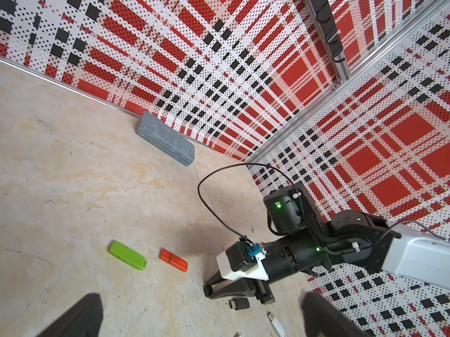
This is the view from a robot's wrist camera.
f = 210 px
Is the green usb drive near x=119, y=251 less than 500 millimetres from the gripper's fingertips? yep
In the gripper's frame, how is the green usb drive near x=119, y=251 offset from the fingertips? left by 119 millimetres, down by 133 millimetres, forward by 172 millimetres
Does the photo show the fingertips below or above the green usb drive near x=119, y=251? below
